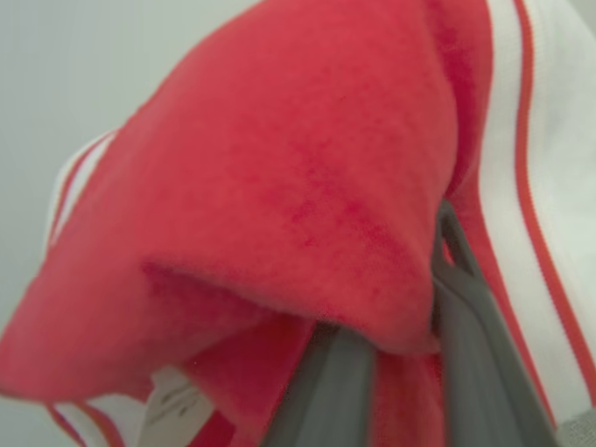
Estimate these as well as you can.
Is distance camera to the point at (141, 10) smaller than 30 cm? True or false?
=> False.
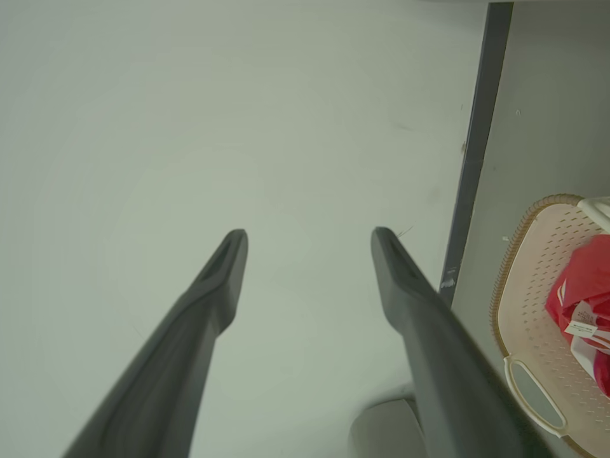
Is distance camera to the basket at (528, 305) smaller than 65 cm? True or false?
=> True.
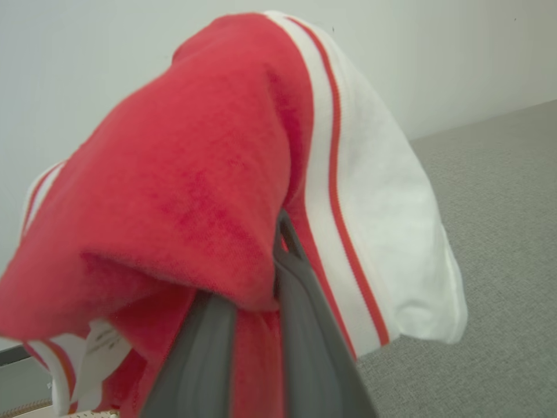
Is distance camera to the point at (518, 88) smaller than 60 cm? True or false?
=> False.
